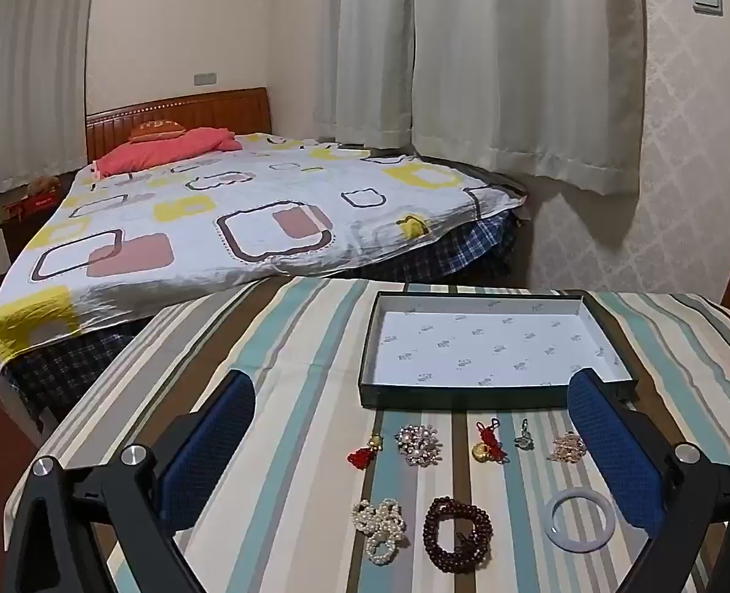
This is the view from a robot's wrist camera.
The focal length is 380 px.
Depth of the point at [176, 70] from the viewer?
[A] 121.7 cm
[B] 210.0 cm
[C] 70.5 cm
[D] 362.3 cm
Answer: B
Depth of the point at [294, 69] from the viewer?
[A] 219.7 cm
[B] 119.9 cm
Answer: A
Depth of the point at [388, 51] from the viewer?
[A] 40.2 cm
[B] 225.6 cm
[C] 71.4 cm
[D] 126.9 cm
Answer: D
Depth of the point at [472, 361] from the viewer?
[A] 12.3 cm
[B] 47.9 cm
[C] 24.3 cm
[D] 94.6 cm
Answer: B
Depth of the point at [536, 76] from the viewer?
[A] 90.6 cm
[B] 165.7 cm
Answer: A
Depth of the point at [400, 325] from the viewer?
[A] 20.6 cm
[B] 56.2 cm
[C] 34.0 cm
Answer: B
